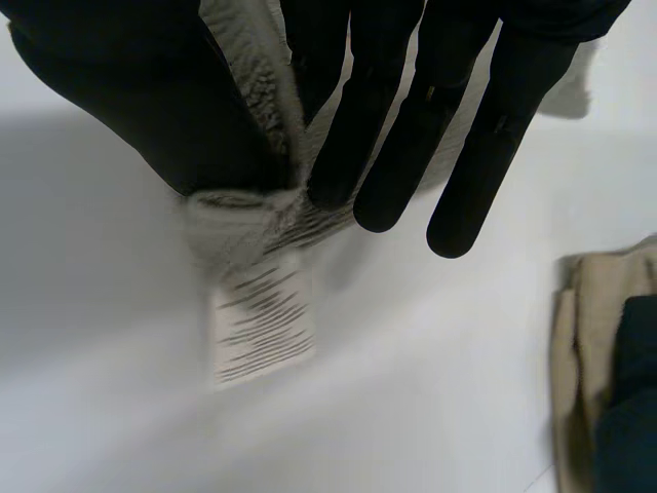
Input: camera to the spot at pixel x=426, y=213 distance pls
Options: 129 centimetres | 70 centimetres | 38 centimetres | 21 centimetres
Output: 21 centimetres
Input: What's the z-distance of the spot at pixel x=199, y=298 from the camera?
Options: 16 centimetres | 31 centimetres
Output: 16 centimetres
Input: For this image, determine the depth of the spot at pixel x=392, y=315.
Options: 12 centimetres | 33 centimetres | 20 centimetres | 54 centimetres
Output: 20 centimetres
